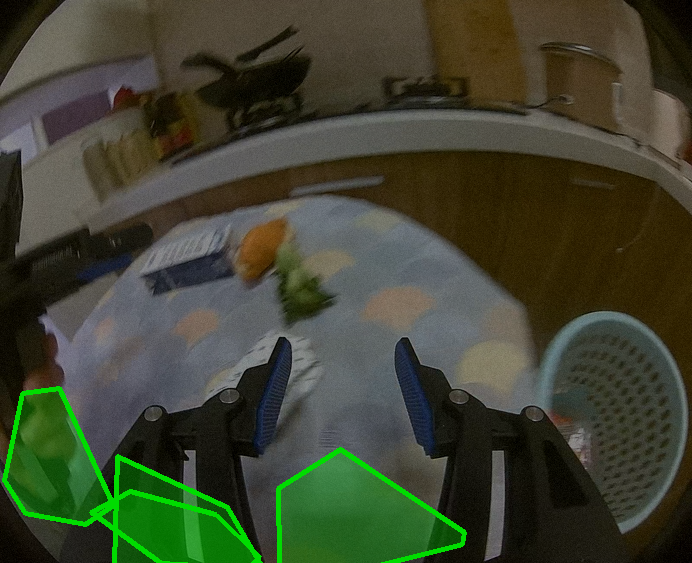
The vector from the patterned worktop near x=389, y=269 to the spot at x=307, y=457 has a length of 17.7 cm.
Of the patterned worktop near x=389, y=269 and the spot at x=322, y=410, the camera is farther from the patterned worktop near x=389, y=269.
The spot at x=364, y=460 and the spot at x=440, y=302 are 13.7 cm apart.
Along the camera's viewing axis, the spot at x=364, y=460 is 13.4 cm out.
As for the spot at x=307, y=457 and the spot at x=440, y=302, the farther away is the spot at x=440, y=302.
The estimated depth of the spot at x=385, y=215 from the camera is 31.7 cm.
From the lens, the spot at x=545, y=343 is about 64.4 cm away.
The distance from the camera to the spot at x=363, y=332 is 20.4 cm.
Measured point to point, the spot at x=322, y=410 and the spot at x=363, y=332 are 6.8 cm apart.
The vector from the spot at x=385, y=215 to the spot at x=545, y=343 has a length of 71.7 cm.
